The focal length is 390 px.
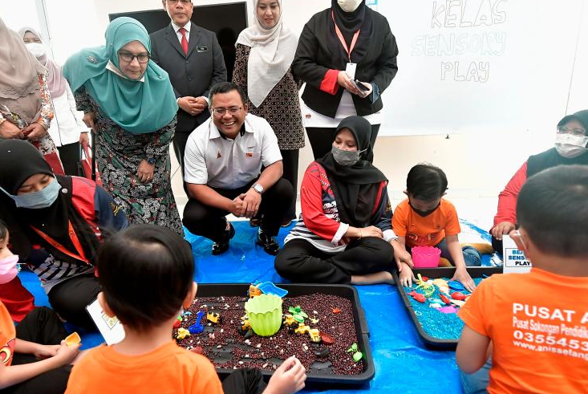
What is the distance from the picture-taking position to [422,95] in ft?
13.2

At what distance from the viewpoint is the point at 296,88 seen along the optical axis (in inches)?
127

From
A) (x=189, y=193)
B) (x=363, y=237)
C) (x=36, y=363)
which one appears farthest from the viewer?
(x=189, y=193)

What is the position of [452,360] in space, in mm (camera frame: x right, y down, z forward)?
(650, 684, 1643)

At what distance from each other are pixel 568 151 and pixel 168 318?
2.22 metres

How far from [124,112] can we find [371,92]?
65.2 inches

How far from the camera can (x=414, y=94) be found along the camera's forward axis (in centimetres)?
401

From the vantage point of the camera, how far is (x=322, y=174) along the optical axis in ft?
7.71

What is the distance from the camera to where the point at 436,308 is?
197 cm

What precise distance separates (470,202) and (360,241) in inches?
89.3

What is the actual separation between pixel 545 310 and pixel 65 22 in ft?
17.4

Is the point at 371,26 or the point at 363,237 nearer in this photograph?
the point at 363,237

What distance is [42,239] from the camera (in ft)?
5.73

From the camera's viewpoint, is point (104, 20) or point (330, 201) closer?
point (330, 201)

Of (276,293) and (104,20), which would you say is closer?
(276,293)

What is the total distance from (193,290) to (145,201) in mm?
2047

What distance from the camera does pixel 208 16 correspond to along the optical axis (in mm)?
3816

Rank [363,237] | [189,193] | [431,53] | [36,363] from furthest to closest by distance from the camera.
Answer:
1. [431,53]
2. [189,193]
3. [363,237]
4. [36,363]

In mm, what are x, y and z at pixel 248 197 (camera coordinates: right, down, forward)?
(-307, 9, 2526)

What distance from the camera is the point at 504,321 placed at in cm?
104

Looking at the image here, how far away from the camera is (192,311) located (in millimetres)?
1930

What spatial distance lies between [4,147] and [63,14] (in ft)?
12.2

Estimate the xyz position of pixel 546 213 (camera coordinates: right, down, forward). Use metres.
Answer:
(0.59, 0.04, 0.99)
